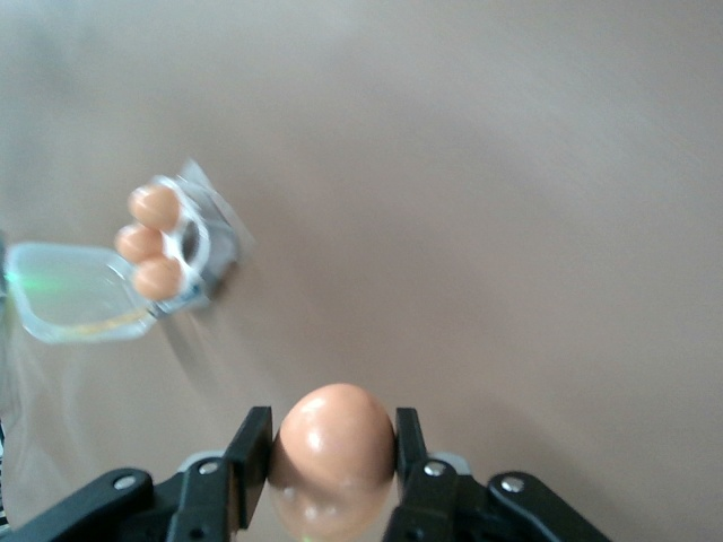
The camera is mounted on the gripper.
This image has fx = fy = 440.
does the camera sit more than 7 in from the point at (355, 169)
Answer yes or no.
yes
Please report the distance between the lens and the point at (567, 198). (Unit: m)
0.22
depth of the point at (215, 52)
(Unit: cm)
41
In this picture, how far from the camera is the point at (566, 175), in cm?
22
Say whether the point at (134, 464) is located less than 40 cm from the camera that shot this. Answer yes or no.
no
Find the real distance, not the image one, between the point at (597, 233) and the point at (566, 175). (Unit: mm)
33
